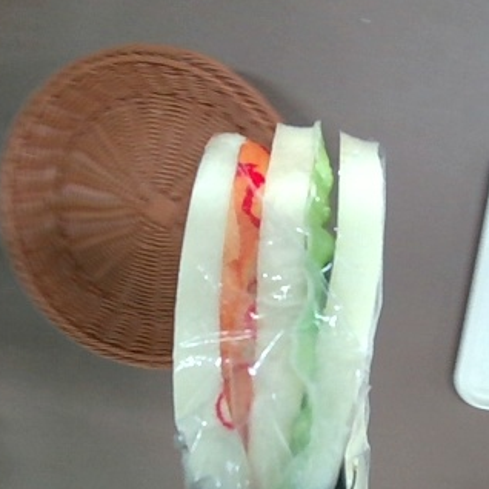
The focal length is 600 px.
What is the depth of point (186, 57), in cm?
50.8
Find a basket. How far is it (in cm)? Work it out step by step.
Pixel: (108, 143)
Edges: (56, 324), (179, 49)
Span in the image = sqrt((179 - 56)^2 + (324 - 49)^2) = 301 px
Actual span ≈ 28.2 cm
Distance from the camera = focal length * actual span / span in the image = 600 * 28.2 / 301 = 56.2 cm
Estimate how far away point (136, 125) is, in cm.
56.5
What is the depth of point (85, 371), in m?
0.644
